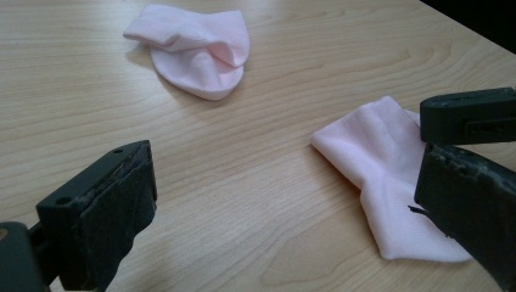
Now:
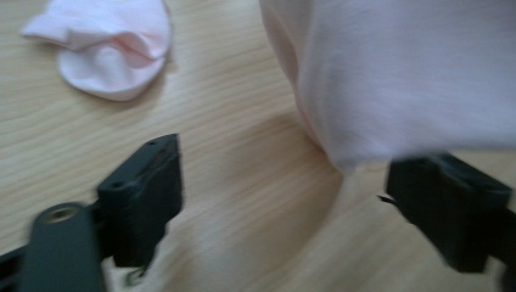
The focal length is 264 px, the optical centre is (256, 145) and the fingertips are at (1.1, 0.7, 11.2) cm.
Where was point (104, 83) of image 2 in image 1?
[198, 83]
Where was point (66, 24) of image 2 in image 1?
[166, 29]
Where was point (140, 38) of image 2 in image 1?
[229, 48]
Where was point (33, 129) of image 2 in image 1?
[142, 116]
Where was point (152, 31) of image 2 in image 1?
[235, 42]
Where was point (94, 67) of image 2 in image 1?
[188, 68]
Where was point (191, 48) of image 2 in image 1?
[263, 60]
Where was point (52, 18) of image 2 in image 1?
[152, 23]
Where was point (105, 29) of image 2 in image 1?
[205, 37]
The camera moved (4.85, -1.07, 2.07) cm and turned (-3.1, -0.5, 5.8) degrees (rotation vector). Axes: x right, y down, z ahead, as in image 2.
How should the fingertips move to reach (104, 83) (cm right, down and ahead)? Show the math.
In image 1: (198, 83)
Lens distortion: small
Corrected for the turn = (198, 83) rotated by (3.1, 0.5, -5.8) degrees = (193, 74)
Shift in x = 193 - 104 = 89 px
Pixels from centre = 193 - 256 = -63 px
Depth = (focal length * move right - pixels from centre * move ahead) / shift = (264 * 4.85 - (-63) * 2.07) / 89 = (1280.4 - (-130.41)) / 89 = 1410.81 / 89 = 15.9 cm
Right of the camera = (x - centre x) * depth / focal length = (104 - 256) * 15.9 / 264 = -9.2 cm
Down from the camera = (y - centre y) * depth / focal length = (83 - 145) * 15.9 / 264 = -3.7 cm
Offset = (right, down, depth) - fingertips = (-9.2, -3.7, 15.9) - (1.1, 0.7, 11.2) = (-10.3, -4.4, 4.7) cm
Between the fingers? no
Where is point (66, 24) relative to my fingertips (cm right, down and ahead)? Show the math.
In image 1: (166, 29)
Lens distortion: small
Corrected for the turn = (166, 29) rotated by (3.1, 0.5, -5.8) degrees = (154, 22)
Shift in x = 154 - 66 = 88 px
Pixels from centre = 154 - 256 = -102 px
Depth = (focal length * move right - pixels from centre * move ahead) / shift = (264 * 4.85 - (-102) * 2.07) / 88 = (1280.4 - (-211.14)) / 88 = 1491.54 / 88 = 16.9 cm
Right of the camera = (x - centre x) * depth / focal length = (66 - 256) * 16.9 / 264 = -12.2 cm
Down from the camera = (y - centre y) * depth / focal length = (24 - 145) * 16.9 / 264 = -7.7 cm
Offset = (right, down, depth) - fingertips = (-12.2, -7.7, 16.9) - (1.1, 0.7, 11.2) = (-13.3, -8.4, 5.7) cm
Between the fingers? no
